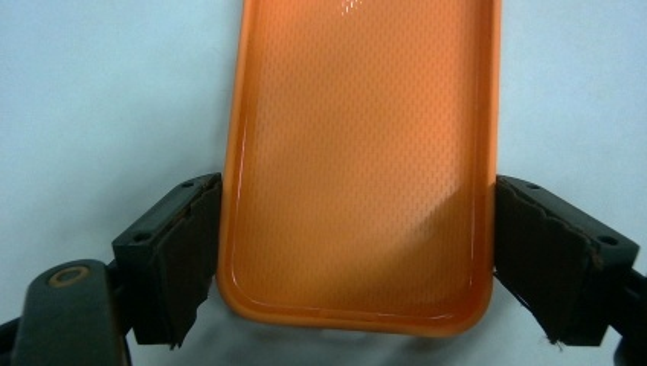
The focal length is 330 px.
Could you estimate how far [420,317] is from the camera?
86mm

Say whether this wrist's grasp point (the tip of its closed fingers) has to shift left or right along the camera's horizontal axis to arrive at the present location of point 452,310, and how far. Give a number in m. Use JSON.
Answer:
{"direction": "right", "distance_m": 0.024}

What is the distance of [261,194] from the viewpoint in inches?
3.59

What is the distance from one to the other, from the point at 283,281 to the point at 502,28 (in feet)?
0.342

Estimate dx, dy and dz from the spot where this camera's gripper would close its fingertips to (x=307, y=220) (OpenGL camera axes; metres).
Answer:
(-0.014, -0.003, 0.023)

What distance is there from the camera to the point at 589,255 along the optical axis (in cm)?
5.8

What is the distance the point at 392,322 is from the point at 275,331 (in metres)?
0.032

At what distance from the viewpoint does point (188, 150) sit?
102 millimetres

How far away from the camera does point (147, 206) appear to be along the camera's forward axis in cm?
10.0

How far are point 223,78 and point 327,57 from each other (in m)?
0.034

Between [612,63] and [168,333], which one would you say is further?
[612,63]

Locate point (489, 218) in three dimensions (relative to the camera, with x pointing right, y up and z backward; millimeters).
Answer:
(43, -9, -86)

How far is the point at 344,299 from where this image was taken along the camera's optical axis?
8.8cm

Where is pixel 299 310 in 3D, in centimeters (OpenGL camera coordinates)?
(-0.6, -3.3, -8.7)

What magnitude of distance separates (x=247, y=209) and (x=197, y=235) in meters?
0.017

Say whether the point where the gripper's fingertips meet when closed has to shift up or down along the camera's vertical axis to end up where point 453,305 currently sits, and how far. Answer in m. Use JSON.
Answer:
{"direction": "down", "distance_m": 0.025}

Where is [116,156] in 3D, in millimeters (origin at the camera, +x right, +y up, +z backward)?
(-64, 8, -102)

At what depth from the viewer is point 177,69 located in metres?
0.105

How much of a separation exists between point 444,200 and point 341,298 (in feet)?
0.125

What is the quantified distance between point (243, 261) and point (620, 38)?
0.446 feet

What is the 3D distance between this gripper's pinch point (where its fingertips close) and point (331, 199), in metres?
0.024

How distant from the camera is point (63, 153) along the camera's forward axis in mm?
102

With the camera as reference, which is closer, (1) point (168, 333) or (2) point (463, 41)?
(1) point (168, 333)

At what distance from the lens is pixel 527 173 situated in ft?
0.330

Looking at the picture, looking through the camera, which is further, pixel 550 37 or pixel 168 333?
pixel 550 37
